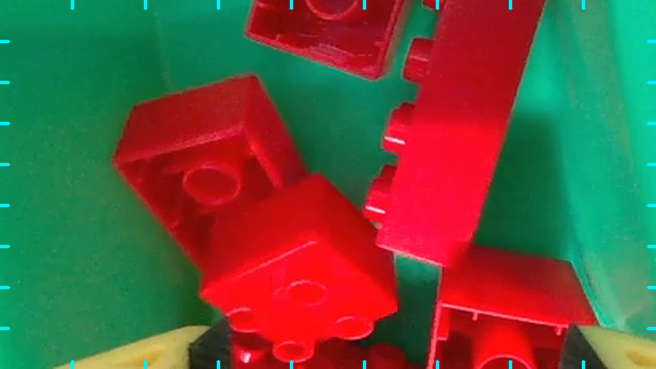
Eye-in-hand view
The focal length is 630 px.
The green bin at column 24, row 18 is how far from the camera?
12.1cm

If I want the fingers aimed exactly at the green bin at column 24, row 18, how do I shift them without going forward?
left: 7.2cm, up: 3.7cm

